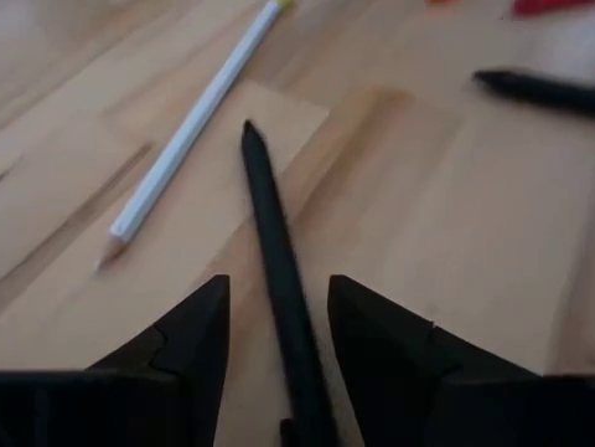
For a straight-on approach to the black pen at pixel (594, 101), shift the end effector 11.7 centimetres right and 4.9 centimetres up.
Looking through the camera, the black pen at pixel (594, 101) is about 14.6 centimetres away.
